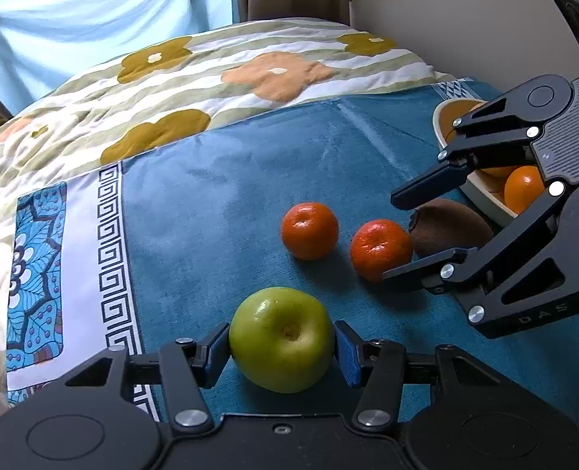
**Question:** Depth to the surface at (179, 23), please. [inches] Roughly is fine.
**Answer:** 45 inches

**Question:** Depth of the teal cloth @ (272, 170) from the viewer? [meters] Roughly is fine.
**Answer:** 0.26 meters

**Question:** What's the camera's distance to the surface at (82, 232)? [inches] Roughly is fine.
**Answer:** 9 inches

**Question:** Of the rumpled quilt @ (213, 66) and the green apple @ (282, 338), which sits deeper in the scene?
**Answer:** The rumpled quilt

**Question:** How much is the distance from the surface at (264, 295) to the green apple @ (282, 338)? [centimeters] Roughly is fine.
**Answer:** 2 centimeters

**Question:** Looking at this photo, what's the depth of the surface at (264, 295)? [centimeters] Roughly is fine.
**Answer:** 13 centimeters

